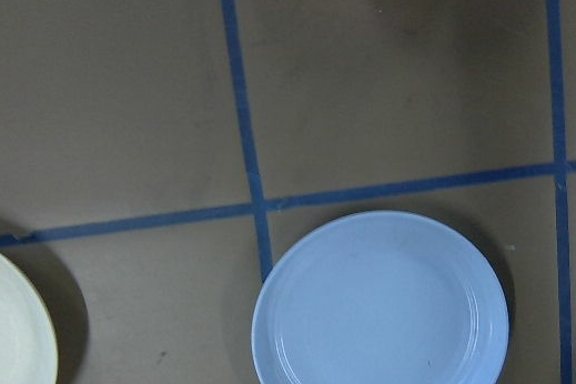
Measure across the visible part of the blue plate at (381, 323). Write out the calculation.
Real size ≈ 20.3 cm
Edges: (252, 332), (507, 332)
Size in the image = 507 - 252 = 255 px
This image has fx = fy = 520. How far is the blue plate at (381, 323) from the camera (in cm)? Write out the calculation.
Depth = focal length · real size / size in the image = 520 · 20.3 / 255 = 41.4 cm
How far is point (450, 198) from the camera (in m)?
0.41
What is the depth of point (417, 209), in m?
0.41
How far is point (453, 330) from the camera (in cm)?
42.5
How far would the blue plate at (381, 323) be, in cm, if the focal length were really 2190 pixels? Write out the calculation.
Depth = focal length · real size / size in the image = 2190 · 20.3 / 255 = 174.3 cm
